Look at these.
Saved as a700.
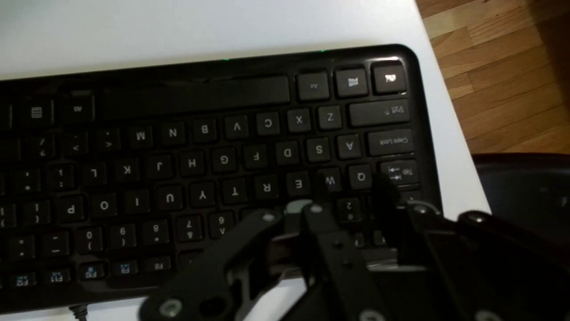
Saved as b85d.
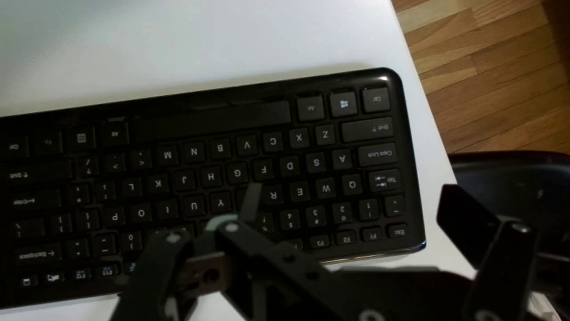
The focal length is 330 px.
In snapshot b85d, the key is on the left.
